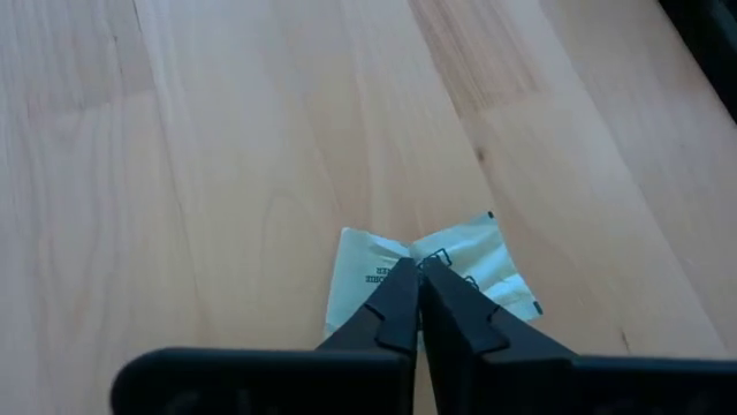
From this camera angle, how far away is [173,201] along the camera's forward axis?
11.1 centimetres

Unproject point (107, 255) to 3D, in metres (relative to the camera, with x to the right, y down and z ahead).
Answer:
(-0.076, 0.013, 0.107)

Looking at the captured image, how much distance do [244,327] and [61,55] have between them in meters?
0.108

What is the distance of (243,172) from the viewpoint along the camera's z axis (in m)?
0.113

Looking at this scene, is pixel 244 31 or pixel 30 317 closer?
pixel 30 317

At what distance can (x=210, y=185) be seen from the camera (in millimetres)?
112

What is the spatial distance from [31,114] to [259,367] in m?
0.134

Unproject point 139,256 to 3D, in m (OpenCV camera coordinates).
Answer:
(-0.067, 0.013, 0.107)

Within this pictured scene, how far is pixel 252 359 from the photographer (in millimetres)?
35

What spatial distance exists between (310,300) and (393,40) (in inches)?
3.44

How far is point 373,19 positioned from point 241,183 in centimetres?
7.1

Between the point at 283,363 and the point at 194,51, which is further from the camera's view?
the point at 194,51

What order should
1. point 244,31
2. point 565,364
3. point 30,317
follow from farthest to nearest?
point 244,31 → point 30,317 → point 565,364

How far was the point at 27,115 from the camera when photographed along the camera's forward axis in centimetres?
11.6

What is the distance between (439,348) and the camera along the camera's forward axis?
7.9cm

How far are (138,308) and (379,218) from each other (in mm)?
72

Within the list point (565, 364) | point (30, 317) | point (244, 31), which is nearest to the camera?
point (565, 364)

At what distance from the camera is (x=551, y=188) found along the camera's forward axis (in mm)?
113

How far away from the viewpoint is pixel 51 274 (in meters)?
0.105

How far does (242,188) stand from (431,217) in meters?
0.057

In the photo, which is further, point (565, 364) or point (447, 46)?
point (447, 46)

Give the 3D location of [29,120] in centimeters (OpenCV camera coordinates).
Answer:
(-10.7, -2.8, 11.6)

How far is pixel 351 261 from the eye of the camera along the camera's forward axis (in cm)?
10.3
